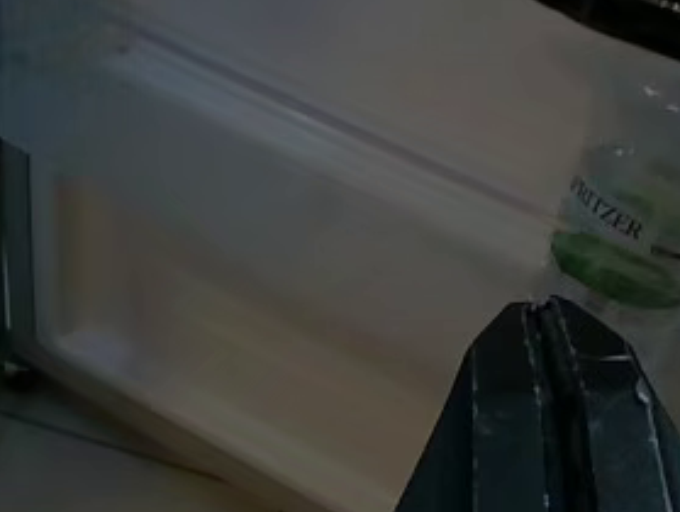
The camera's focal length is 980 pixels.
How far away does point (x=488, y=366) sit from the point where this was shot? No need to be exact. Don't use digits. eighty-eight millimetres
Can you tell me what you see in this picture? In a dimly lit view, your closed black gripper is near a clear bottle with green on its label, in front of a pale, translucent-looking surface with a floor at the lower left.
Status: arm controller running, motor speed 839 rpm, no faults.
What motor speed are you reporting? 839 rpm
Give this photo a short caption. Black gripper near a clear bottle
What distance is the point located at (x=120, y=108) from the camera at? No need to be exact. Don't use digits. five hundred forty-four millimetres
